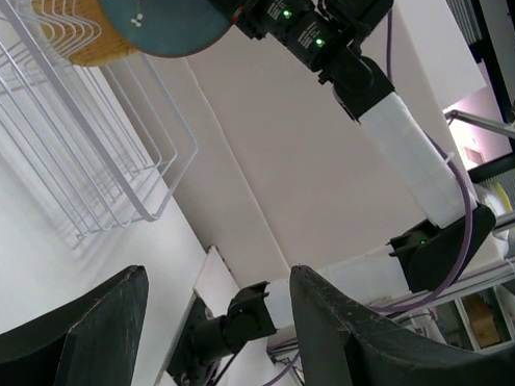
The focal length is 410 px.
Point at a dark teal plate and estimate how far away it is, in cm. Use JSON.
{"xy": [159, 11], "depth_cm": 55.5}
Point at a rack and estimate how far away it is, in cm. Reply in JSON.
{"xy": [80, 165], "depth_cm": 55.7}
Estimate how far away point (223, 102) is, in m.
0.802
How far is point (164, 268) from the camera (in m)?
0.674
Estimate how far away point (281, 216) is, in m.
0.877
